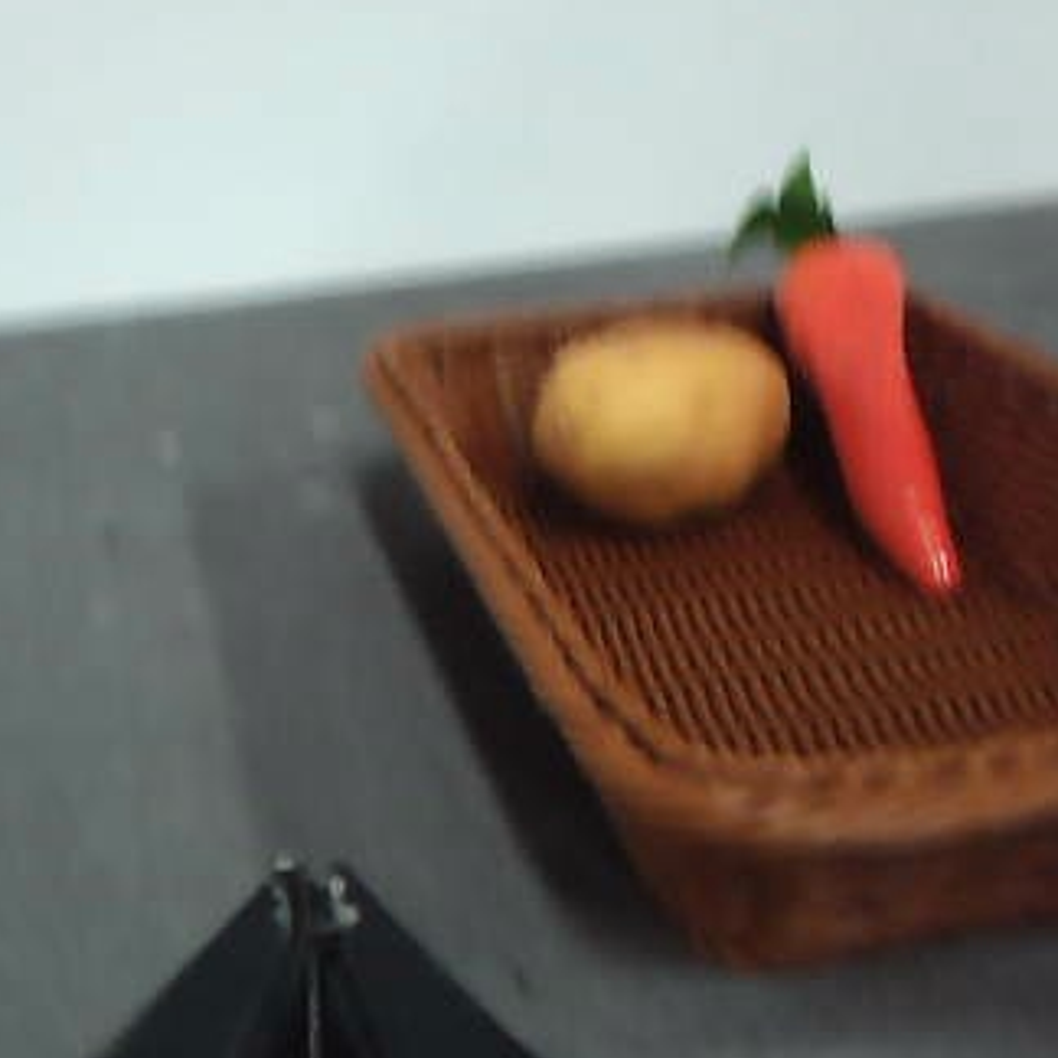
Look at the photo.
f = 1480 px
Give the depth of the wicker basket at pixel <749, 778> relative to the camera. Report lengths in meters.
Somewhere near 0.257m.
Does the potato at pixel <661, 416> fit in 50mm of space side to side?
no
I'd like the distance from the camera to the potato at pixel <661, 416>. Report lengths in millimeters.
426mm or so.
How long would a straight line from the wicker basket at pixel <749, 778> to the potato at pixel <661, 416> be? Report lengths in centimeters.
I get 19.1cm.
